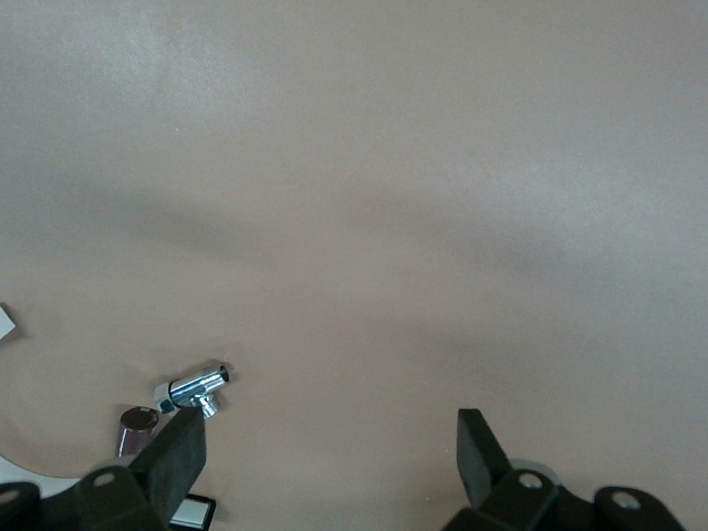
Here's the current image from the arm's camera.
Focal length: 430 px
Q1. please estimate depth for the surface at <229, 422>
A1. Close to 375 millimetres.

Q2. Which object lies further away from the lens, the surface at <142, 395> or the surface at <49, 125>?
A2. I'd go with the surface at <142, 395>.

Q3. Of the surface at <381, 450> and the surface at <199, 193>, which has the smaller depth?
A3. The surface at <199, 193> is nearer the lens.

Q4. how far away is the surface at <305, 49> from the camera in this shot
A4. Somewhere near 296 millimetres.

